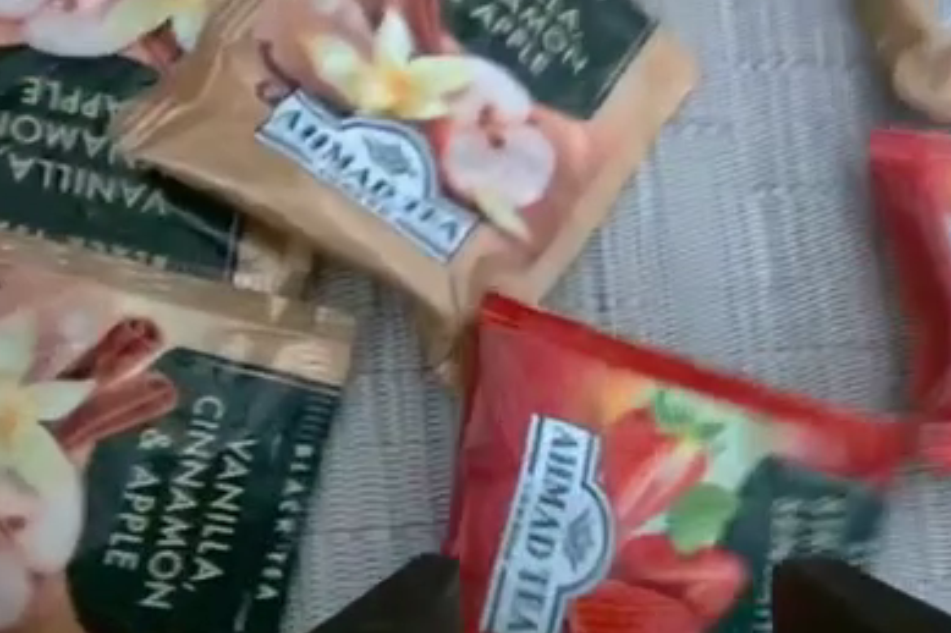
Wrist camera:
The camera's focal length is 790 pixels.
Which direction, right or left, would the vanilla packets at (74, 482) travel in this view if relocated to the gripper's other side? -> Right.
Which direction, right or left as seen by the camera, moves the red strawberry packet at (666, 592) horizontally farther from the vanilla packets at (74, 482)? -> Right.
